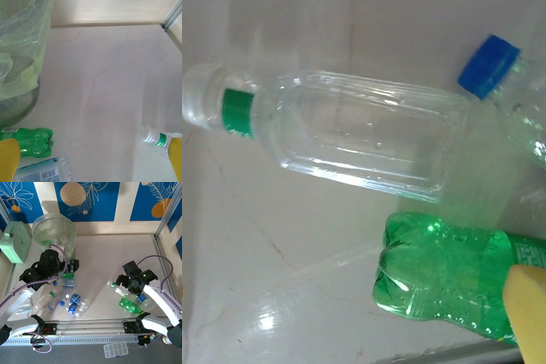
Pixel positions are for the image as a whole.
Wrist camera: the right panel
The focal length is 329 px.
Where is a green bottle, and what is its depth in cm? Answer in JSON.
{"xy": [465, 285], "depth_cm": 17.3}
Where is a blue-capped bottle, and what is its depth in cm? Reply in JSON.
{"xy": [540, 106], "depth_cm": 15.2}
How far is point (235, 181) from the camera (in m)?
0.247
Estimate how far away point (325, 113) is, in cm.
17.1
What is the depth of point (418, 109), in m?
0.161
